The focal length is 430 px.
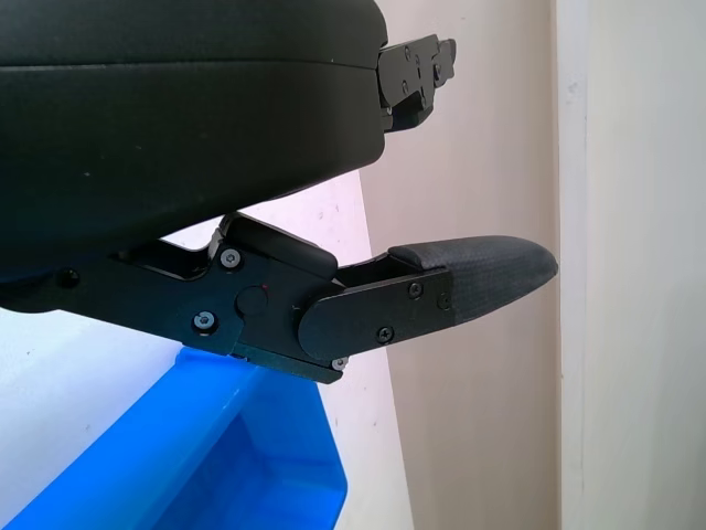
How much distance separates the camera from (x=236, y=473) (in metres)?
0.314

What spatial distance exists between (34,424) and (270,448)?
0.171 m

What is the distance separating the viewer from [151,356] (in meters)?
0.255

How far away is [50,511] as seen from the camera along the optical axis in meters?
0.182

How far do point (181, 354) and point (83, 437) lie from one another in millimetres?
69

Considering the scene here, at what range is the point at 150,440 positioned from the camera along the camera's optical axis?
8.21 inches

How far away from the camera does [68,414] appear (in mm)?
207

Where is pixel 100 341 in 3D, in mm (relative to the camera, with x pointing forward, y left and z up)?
(224, 131, -42)

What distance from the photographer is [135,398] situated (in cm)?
24.3

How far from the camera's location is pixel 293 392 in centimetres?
29.2

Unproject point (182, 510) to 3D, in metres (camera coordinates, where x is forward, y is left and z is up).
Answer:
(0.268, 0.106, -0.156)

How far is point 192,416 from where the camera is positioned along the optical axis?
218mm

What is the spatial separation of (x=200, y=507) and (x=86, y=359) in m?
0.135

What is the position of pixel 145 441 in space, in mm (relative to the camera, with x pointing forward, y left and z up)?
(209, 101, -88)

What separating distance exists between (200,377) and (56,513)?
85 mm

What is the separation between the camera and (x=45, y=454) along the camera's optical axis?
0.644 feet

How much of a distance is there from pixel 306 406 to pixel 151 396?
0.333 ft

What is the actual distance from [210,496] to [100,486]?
11.9cm
